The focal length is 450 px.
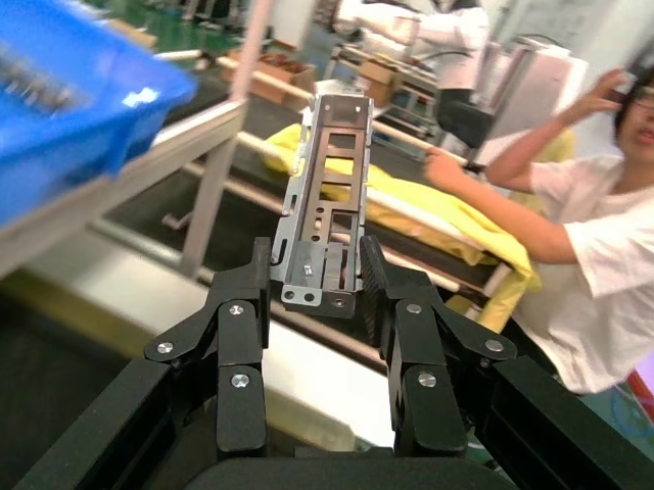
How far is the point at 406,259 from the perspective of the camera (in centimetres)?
102.3

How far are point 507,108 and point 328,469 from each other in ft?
5.580

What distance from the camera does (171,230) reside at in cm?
149.4

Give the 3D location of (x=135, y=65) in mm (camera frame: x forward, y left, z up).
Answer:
(335, 149, 140)

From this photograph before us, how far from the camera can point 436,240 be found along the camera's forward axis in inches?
40.35

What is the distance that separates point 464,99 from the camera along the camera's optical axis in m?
1.626

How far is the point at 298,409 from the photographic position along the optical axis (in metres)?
0.462

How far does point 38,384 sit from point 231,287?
0.343 meters

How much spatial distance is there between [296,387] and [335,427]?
8.6cm

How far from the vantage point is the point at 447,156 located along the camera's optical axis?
1.221 metres

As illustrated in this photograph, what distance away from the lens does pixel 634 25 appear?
286.3cm

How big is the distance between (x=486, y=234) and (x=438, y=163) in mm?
296

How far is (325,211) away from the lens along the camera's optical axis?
0.187 m

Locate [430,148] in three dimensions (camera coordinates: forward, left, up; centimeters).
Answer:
(134.5, -30.3, 28.5)

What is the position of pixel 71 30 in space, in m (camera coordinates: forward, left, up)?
(0.331, 0.200, 0.168)

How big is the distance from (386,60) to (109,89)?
122.00 inches

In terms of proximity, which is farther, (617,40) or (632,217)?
(617,40)

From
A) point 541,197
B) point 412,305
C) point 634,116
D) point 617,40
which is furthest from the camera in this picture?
point 617,40

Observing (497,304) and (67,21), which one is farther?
(497,304)

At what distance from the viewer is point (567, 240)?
0.996 m

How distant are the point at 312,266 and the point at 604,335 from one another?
45.98 inches

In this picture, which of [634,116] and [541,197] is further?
[541,197]

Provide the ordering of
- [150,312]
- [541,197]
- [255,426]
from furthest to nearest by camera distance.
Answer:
[541,197]
[150,312]
[255,426]
